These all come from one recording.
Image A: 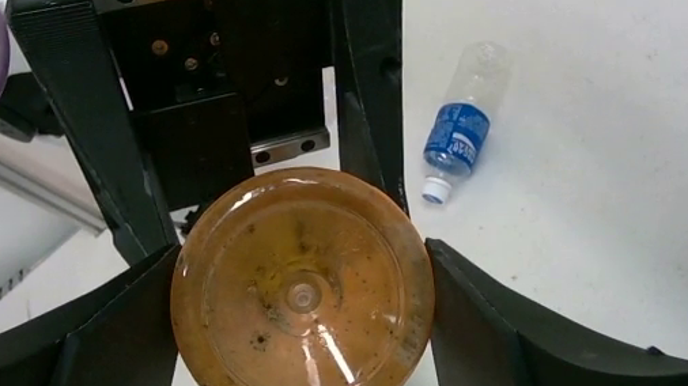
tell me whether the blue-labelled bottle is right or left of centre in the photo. Right.
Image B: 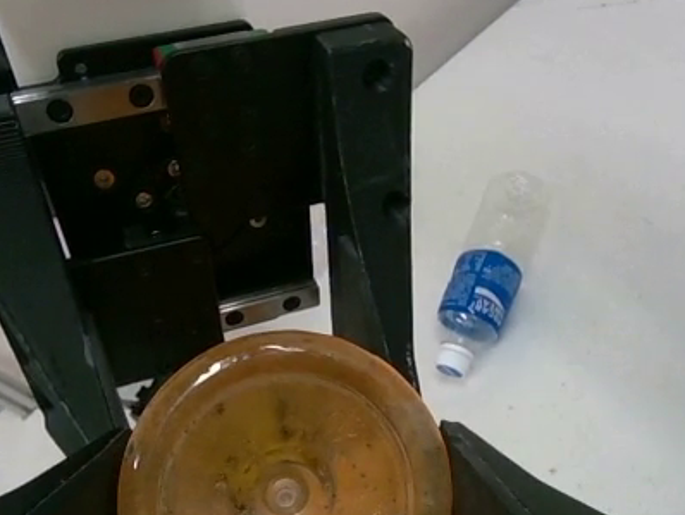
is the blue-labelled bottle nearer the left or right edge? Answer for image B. Right.
